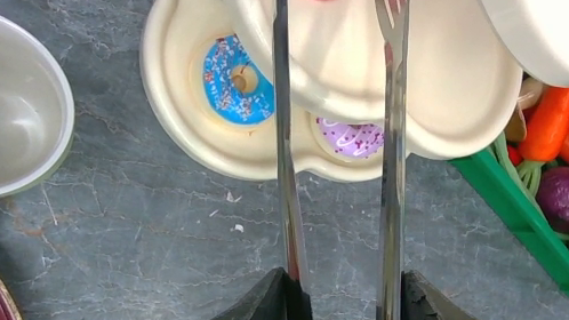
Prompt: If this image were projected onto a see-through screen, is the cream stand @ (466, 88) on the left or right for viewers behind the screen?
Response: Left.

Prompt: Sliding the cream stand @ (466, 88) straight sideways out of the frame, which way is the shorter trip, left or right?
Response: Right.

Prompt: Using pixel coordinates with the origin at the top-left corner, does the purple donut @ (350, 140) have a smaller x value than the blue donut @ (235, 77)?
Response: No.

